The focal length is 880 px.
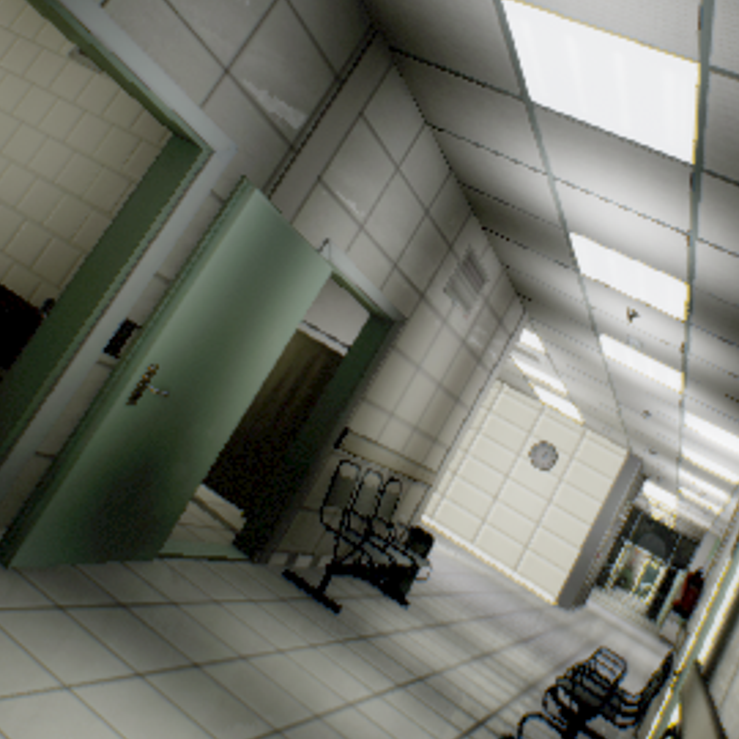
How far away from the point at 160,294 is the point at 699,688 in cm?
296

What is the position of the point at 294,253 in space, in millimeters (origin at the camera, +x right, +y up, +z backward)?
(-419, 703, -5067)

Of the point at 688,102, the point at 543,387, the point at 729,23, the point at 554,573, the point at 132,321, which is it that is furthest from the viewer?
the point at 554,573

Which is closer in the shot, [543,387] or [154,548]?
[154,548]

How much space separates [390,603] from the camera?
8.66 metres

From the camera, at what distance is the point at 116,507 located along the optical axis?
4856 millimetres

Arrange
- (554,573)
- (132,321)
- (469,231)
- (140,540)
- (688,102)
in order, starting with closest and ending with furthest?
(688,102), (132,321), (140,540), (469,231), (554,573)

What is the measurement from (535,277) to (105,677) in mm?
5730

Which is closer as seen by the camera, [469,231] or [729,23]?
[729,23]

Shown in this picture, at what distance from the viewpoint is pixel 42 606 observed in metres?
4.19

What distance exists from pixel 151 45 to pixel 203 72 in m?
0.37

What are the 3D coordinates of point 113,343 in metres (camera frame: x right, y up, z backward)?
(-1.21, 0.17, -4.39)

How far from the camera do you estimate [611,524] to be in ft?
61.6

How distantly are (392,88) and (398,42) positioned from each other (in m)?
0.53

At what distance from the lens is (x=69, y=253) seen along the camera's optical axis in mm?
5243

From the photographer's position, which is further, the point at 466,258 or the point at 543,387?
the point at 543,387

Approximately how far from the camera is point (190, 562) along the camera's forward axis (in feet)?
20.2

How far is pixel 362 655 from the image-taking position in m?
6.41

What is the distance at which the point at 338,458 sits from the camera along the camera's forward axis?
7.61 metres

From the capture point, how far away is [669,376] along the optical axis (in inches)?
368

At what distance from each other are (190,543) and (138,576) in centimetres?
118

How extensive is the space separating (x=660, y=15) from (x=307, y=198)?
2.56 m

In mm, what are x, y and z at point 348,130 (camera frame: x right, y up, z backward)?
(-117, 1482, -5199)
